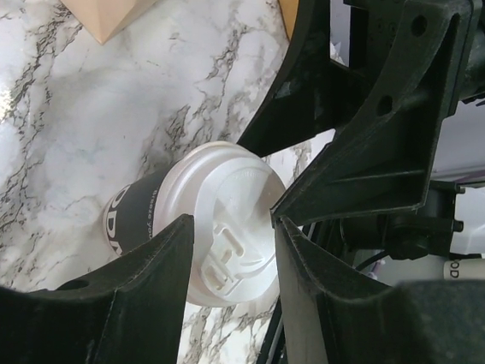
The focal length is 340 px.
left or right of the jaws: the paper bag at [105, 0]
left
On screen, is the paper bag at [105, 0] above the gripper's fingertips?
yes
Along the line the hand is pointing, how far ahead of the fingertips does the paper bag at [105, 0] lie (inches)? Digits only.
7
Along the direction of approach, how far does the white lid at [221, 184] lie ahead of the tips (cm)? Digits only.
3
